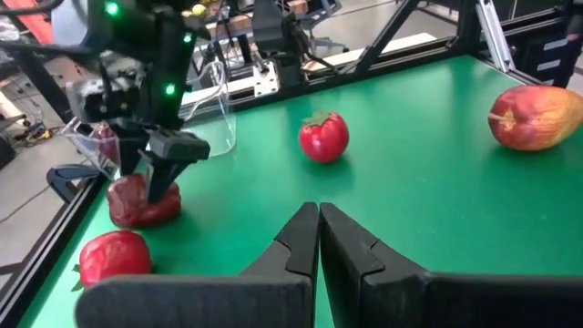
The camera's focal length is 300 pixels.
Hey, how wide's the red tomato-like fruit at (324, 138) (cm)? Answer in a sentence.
The breadth of the red tomato-like fruit at (324, 138) is about 6.5 centimeters.
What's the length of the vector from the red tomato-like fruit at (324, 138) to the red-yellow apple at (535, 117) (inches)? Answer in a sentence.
The red-yellow apple at (535, 117) lies at a distance from the red tomato-like fruit at (324, 138) of about 8.9 inches.
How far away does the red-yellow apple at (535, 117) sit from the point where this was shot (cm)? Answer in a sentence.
Along the camera's viewing axis, the red-yellow apple at (535, 117) is 30.7 centimeters out.
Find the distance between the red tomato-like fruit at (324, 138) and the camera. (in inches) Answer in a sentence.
In camera coordinates, the red tomato-like fruit at (324, 138) has a depth of 14.9 inches.
